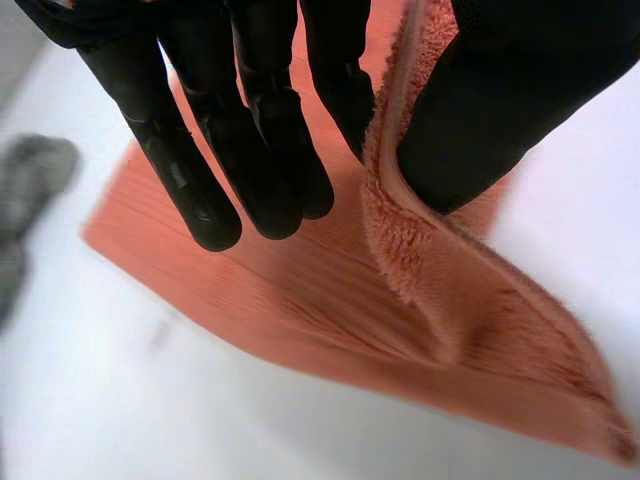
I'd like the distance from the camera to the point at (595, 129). approx. 18.0cm
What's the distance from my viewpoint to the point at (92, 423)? approx. 26.2cm
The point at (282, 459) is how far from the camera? approx. 19.5cm
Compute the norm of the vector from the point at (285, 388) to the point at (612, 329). approx. 14.9cm
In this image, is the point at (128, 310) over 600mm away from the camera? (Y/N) N
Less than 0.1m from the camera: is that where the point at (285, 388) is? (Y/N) N
